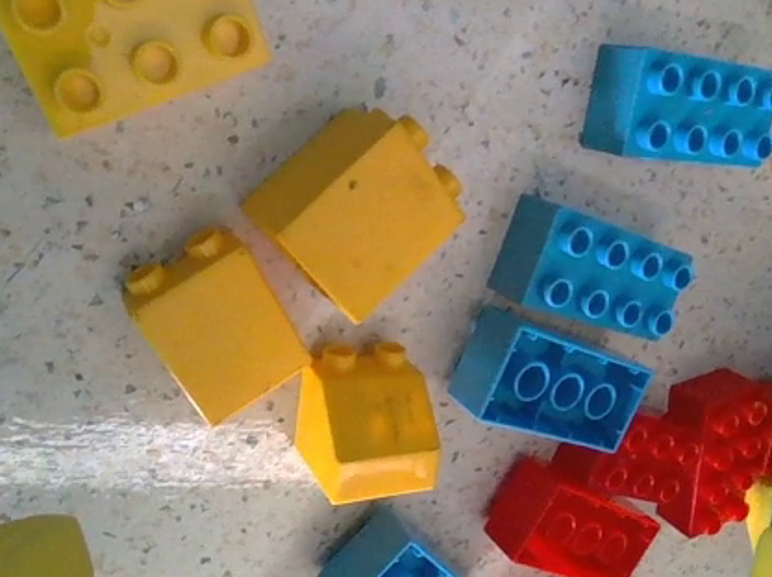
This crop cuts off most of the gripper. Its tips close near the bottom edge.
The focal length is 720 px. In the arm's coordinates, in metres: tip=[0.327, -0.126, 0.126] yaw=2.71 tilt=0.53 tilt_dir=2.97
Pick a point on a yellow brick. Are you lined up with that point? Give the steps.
Yellow brick: at (208, 311)
Spot straight below the gripper: (218, 319)
Offset right in the image ≈ -0.003 m
Offset up in the image ≈ 0.003 m
Image right, in the arm's axes = (cos(yaw), sin(yaw)) = (cos(2.71), sin(2.71)) = (-0.908, 0.418)
Image up, in the arm's axes = (-sin(yaw), cos(yaw)) = (-0.418, -0.908)
Move = offset right × image right + offset up × image up = -0.003 × (-0.908, 0.418) + 0.003 × (-0.418, -0.908) = (0.001, -0.004) m
New position = tip + move = (0.327, -0.126) + (0.001, -0.004) = (0.328, -0.130) m
Length of the move = √(0.001² + (-0.004)²) = 0.004 m
Lined up (within 0.02 m)? 0.004 < 0.02, so yes
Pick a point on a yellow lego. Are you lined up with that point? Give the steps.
Yellow lego: at (121, 24)
Spot straight below the gripper: (218, 319)
Offset right in the image ≈ -0.015 m
Offset up in the image ≈ 0.067 m
Image right, in the arm's axes = (cos(yaw), sin(yaw)) = (cos(2.71), sin(2.71)) = (-0.908, 0.418)
Image up, in the arm's axes = (-sin(yaw), cos(yaw)) = (-0.418, -0.908)
Move = offset right × image right + offset up × image up = -0.015 × (-0.908, 0.418) + 0.067 × (-0.418, -0.908) = (-0.014, -0.067) m
New position = tip + move = (0.327, -0.126) + (-0.014, -0.067) = (0.313, -0.193) m
Length of the move = √((-0.014)² + (-0.067)²) = 0.068 m
Lined up (within 0.02 m)? 0.068 ≥ 0.02, so no
